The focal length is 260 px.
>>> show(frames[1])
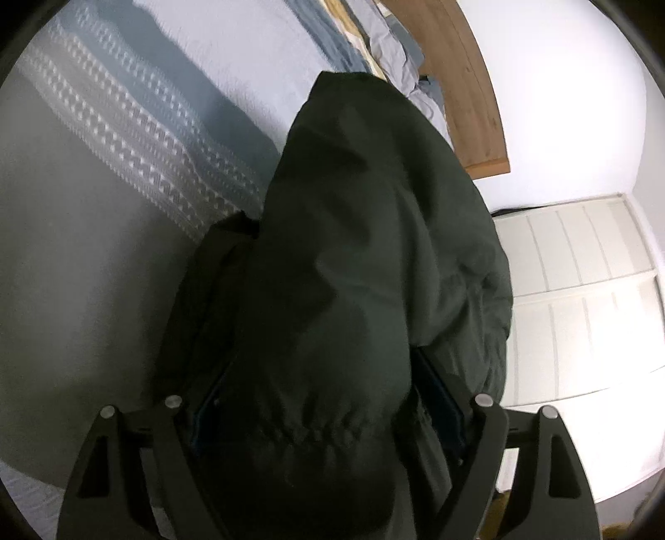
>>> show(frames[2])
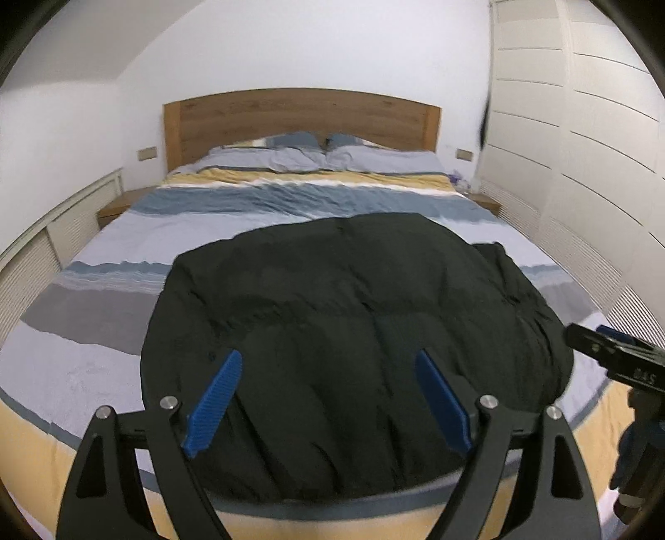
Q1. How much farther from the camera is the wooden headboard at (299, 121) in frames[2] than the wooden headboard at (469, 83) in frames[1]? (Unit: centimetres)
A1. 43.7 centimeters

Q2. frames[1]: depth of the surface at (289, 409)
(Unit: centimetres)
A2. 7.0 centimeters

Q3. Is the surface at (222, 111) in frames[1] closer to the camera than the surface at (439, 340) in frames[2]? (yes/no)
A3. yes

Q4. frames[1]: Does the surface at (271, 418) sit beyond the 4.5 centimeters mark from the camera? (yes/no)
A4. yes

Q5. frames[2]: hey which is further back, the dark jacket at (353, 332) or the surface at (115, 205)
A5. the surface at (115, 205)

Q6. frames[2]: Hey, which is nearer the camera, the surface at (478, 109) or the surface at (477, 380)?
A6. the surface at (477, 380)

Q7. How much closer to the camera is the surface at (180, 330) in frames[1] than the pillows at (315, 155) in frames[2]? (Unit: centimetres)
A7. 110.7 centimeters

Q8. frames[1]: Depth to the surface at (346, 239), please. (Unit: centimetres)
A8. 8.4 centimeters

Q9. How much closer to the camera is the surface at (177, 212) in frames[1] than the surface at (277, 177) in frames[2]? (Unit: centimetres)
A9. 97.0 centimeters

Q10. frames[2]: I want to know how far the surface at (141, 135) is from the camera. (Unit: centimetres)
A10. 113.2 centimeters

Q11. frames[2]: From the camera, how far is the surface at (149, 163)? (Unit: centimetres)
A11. 126.5 centimeters

